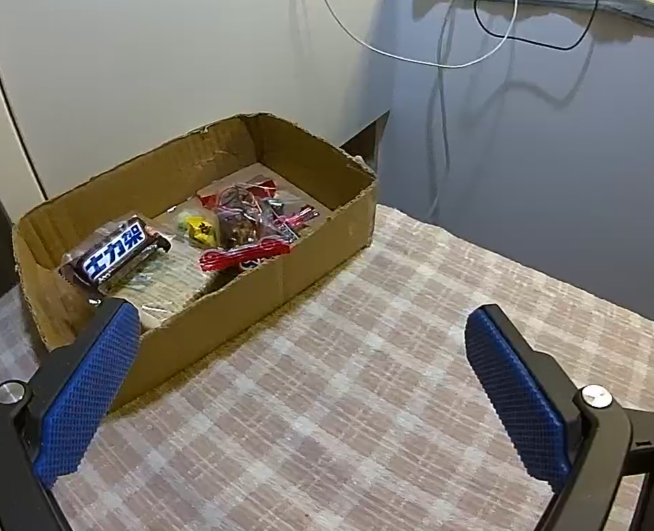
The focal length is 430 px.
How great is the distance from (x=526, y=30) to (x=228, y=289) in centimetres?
58.7

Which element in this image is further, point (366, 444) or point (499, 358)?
point (366, 444)

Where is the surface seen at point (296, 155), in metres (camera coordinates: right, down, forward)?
(-0.027, -0.100, 0.378)

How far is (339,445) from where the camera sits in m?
0.239

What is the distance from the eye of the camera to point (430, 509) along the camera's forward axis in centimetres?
20.9

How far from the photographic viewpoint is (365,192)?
29.9 cm

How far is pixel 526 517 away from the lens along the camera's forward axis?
198 millimetres

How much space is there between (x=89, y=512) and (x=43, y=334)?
0.113m

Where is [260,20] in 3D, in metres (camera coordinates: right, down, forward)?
(-0.073, -0.274, 0.417)

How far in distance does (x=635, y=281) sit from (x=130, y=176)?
0.819 meters

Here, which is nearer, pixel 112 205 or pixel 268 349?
pixel 268 349

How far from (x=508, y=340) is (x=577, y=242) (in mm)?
727

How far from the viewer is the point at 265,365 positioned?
10.89 inches

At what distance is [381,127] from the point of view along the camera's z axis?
81.3cm

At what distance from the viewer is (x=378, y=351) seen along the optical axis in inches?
11.15

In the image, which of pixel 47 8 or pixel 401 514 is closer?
pixel 401 514

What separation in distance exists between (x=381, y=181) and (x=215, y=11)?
598 millimetres

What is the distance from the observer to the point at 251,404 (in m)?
0.256

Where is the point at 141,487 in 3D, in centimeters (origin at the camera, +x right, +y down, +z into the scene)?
(-10.4, 13.7, 21.1)

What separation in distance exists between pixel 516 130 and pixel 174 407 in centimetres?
65.5

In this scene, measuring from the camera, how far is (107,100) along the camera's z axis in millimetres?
322

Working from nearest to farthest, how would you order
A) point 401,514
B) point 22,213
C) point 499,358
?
point 499,358 → point 401,514 → point 22,213

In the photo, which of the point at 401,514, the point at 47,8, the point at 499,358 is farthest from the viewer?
the point at 47,8
